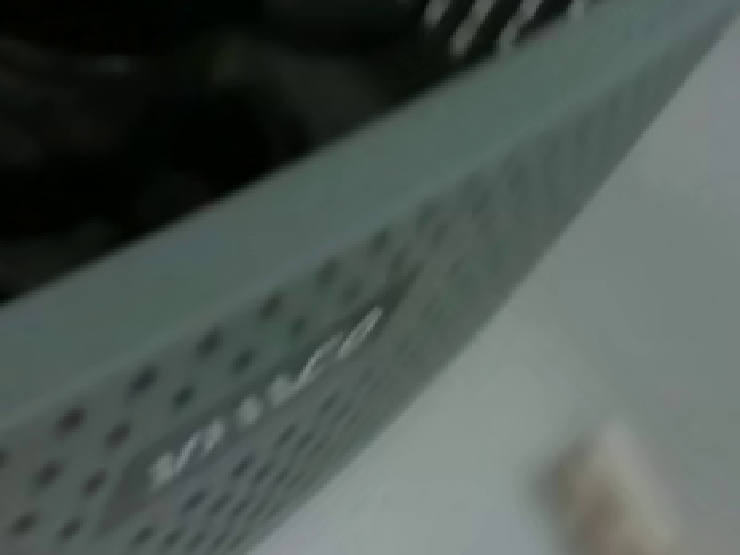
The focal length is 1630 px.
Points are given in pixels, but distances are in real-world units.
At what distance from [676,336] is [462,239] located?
192 millimetres

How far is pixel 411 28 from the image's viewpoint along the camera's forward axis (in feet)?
1.339

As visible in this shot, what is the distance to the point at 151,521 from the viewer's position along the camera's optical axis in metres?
0.224

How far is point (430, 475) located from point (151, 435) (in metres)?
0.175

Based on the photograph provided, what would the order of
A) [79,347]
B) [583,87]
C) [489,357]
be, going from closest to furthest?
[79,347], [583,87], [489,357]

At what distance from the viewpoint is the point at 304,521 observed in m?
0.339

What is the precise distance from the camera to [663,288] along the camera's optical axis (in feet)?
1.423

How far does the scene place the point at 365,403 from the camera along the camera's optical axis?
0.289 metres

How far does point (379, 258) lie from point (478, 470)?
0.544ft

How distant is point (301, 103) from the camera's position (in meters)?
0.403

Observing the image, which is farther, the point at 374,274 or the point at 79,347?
the point at 374,274

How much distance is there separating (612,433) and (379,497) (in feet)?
0.196

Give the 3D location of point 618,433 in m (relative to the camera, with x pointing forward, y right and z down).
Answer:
(0.376, 0.057, 0.036)

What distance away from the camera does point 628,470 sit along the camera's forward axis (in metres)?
0.368

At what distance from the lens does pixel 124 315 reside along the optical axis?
0.150 metres

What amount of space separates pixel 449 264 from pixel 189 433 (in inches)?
2.45

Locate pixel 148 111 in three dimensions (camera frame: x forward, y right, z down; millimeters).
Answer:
(267, -36, -27)

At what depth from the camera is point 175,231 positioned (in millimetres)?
157

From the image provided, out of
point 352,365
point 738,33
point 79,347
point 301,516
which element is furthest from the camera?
point 738,33

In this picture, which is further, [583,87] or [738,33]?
[738,33]

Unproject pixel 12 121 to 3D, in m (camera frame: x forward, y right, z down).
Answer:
(0.256, -0.056, -0.024)

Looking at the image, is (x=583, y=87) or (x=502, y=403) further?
(x=502, y=403)

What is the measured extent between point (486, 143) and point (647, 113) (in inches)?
5.29
